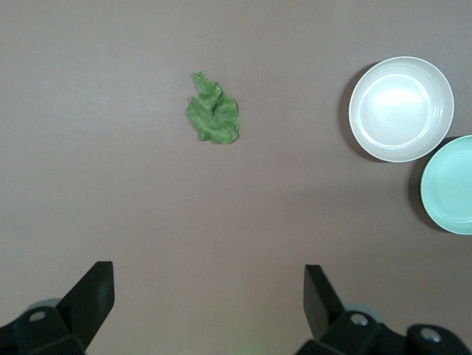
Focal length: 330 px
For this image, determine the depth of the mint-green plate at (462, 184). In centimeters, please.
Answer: about 64.2 centimeters
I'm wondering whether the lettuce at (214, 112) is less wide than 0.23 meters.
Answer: yes
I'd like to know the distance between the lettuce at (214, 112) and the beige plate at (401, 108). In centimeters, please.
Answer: about 36.0 centimeters
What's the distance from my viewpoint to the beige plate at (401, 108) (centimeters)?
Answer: about 61.9 centimeters
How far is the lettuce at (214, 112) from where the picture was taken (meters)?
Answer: about 0.629 meters
